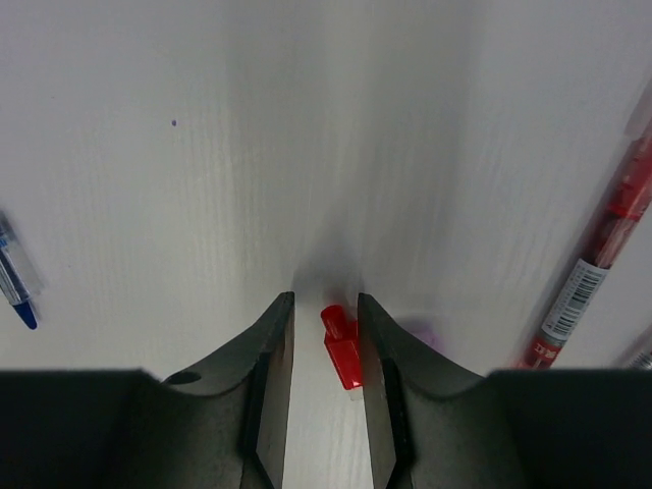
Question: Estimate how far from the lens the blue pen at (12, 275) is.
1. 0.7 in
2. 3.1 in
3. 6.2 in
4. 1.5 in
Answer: 3

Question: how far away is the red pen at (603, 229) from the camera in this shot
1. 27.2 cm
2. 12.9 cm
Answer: 2

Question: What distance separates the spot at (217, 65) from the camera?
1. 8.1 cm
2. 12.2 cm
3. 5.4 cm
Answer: 2

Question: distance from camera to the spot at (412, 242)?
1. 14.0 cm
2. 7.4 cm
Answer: 1

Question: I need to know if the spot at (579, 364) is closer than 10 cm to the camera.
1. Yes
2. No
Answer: 2

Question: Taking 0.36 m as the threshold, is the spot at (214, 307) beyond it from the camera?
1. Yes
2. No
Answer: 2

